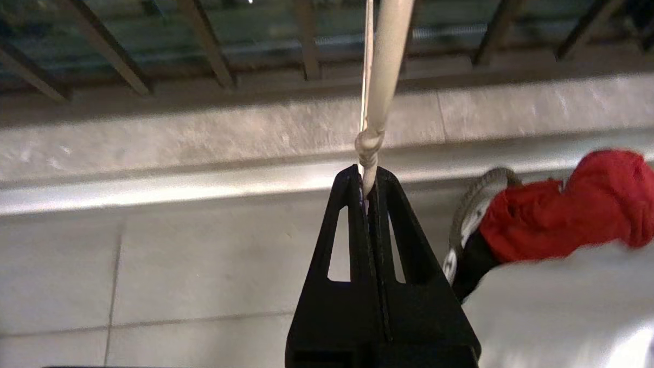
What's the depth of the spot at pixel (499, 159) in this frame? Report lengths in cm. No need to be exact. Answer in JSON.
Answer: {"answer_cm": 65}
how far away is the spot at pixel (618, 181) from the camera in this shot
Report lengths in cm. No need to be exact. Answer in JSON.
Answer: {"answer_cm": 40}
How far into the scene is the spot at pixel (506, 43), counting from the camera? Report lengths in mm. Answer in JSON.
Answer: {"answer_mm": 541}
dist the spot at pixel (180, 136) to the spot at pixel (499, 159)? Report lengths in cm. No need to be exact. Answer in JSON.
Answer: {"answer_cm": 56}
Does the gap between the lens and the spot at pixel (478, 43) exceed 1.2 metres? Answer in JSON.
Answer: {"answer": false}
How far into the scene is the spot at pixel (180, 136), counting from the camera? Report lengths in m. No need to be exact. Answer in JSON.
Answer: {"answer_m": 0.58}
